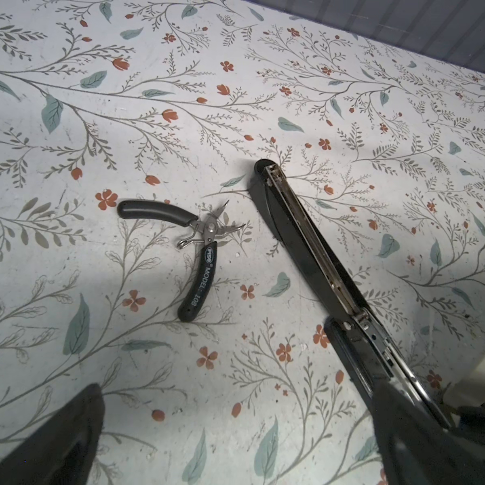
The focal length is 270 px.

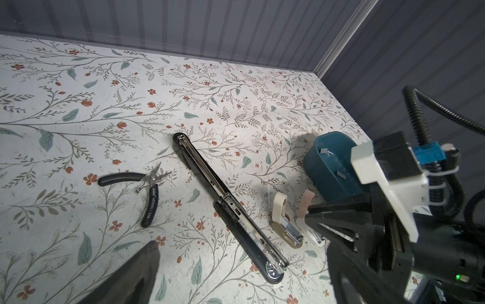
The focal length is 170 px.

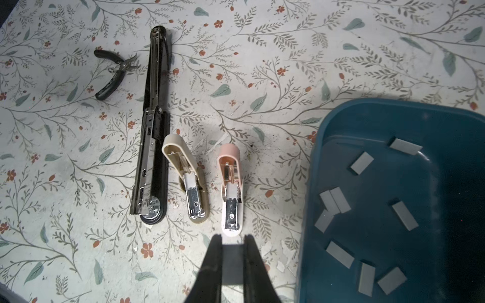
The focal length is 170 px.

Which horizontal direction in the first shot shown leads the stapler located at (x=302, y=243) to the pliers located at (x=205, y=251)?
left
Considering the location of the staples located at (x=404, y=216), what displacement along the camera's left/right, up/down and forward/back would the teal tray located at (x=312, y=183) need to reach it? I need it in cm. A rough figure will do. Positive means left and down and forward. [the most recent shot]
(-12, 4, 3)
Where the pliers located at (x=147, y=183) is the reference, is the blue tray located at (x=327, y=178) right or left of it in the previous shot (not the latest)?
right
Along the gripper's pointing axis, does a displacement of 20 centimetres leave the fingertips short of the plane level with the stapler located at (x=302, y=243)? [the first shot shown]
no
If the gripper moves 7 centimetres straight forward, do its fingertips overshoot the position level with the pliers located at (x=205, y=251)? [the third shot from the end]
no
